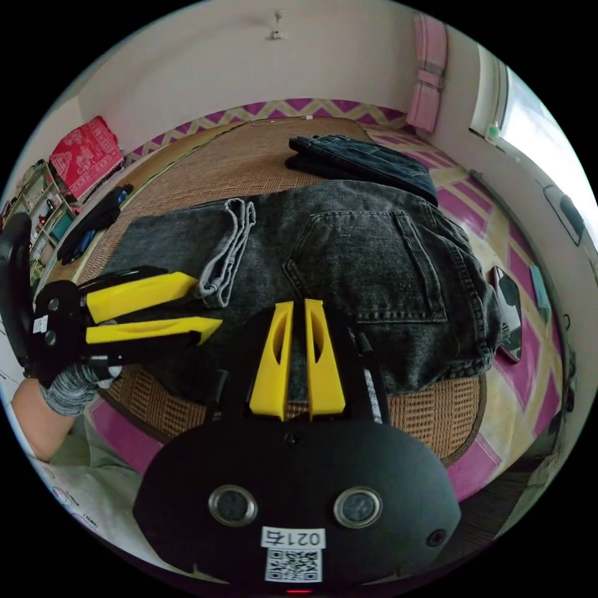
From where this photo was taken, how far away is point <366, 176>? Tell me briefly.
I'd estimate 339 mm.

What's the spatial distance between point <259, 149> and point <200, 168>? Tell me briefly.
It comes to 276 mm.

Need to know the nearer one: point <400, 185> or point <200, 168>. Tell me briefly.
Point <400, 185>.

